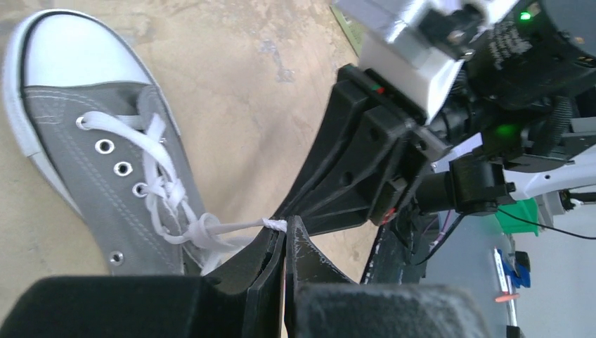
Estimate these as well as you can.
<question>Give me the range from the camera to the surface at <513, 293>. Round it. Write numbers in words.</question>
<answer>seventy-six centimetres</answer>
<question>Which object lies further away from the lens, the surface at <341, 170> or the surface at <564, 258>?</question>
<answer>the surface at <564, 258></answer>
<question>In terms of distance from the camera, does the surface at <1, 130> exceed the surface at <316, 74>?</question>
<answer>no</answer>
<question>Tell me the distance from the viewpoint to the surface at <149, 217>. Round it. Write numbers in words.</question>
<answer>nineteen centimetres</answer>
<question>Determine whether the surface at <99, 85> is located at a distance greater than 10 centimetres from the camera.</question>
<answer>yes</answer>
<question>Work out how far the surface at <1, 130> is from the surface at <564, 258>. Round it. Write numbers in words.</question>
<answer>three hundred eight centimetres</answer>
